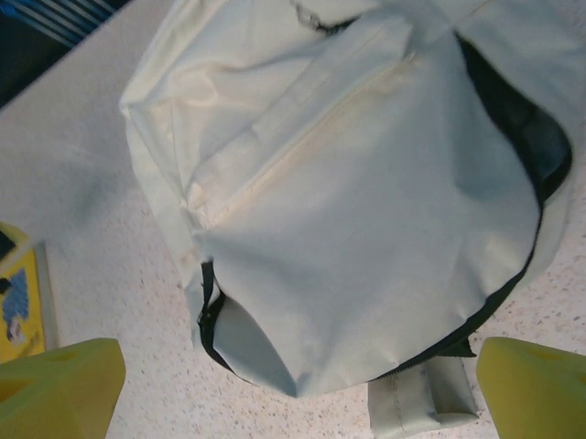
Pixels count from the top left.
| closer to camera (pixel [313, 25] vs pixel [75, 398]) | pixel [75, 398] |
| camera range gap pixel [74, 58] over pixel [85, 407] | 0.50 m |
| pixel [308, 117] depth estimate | 0.27 m |
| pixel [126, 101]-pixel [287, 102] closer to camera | pixel [287, 102] |
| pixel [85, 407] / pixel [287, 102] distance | 0.25 m |
